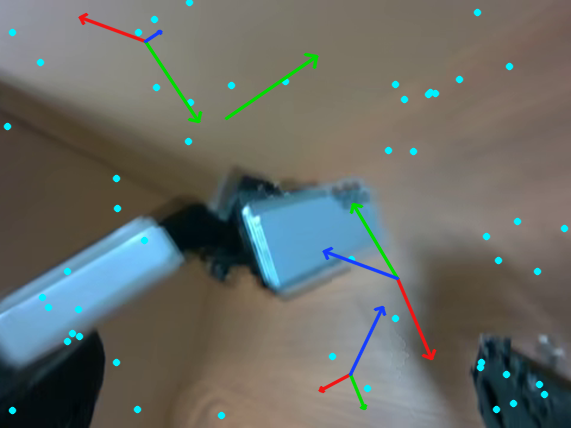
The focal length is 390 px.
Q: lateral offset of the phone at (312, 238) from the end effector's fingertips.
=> right: 1.8 centimeters
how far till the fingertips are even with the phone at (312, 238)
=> about 22.9 centimeters
